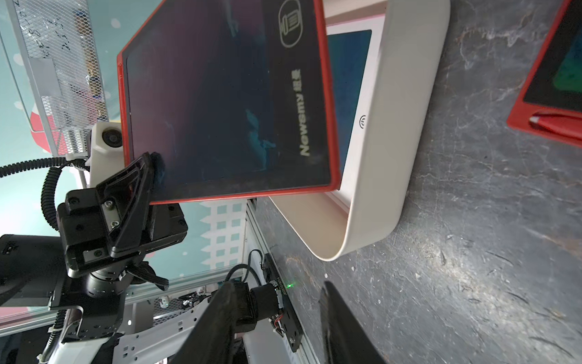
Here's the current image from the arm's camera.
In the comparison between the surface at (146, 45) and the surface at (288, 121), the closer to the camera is the surface at (288, 121).
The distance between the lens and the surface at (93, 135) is 0.24m.
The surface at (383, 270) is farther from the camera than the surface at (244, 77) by 0.14m.
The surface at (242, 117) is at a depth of 0.12m.
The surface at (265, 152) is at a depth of 0.11m.
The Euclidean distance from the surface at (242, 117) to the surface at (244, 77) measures 0.02m.
